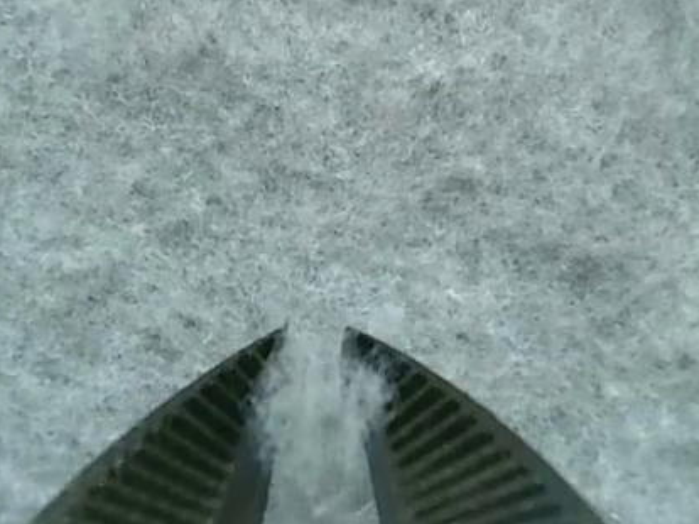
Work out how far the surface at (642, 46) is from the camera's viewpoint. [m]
0.141
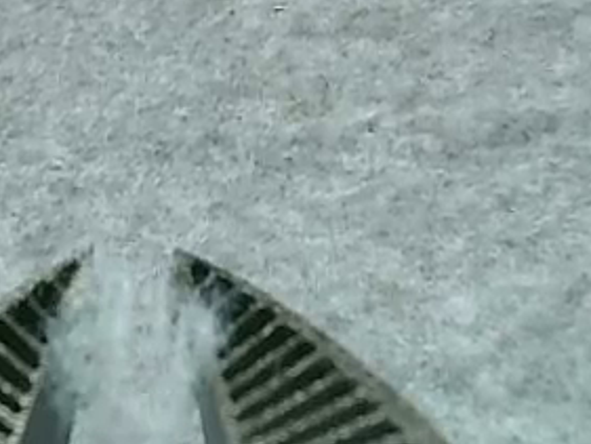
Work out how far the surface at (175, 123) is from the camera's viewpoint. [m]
0.227
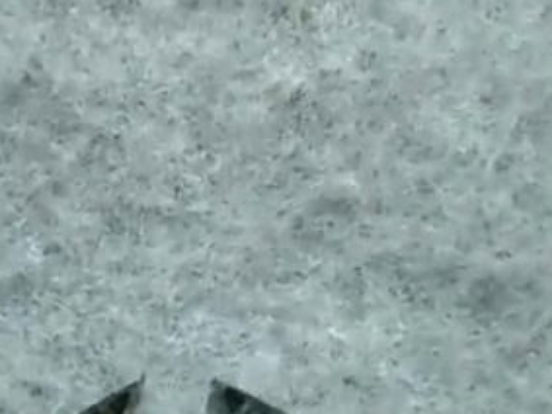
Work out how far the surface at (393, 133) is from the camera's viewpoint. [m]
0.143
